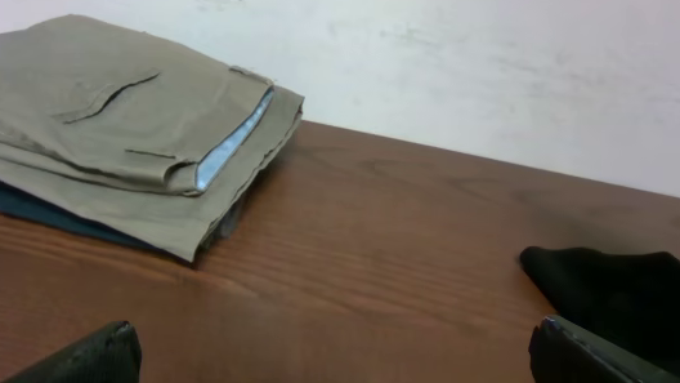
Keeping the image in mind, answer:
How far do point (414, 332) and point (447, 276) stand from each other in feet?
0.271

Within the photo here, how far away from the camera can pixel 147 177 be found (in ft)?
1.012

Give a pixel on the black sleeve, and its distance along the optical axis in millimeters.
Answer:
(643, 297), 405 millimeters

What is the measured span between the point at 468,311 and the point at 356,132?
0.334m

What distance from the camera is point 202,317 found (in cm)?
29.0

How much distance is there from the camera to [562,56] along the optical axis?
0.555 meters

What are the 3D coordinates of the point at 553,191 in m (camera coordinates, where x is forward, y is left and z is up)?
(0.585, -0.298, 0.000)

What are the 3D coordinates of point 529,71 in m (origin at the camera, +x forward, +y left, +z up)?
(0.567, -0.258, 0.162)

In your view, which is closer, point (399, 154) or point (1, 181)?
point (1, 181)

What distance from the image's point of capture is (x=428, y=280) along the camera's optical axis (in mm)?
373

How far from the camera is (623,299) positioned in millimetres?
389

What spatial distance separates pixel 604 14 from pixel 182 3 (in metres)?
0.542

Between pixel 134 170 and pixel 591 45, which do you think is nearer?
pixel 134 170

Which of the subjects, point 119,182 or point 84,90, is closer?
point 119,182

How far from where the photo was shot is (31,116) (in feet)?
1.074

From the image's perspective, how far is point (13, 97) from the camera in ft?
1.118

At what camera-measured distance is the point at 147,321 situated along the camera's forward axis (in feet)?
0.912

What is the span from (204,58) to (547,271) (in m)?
0.425
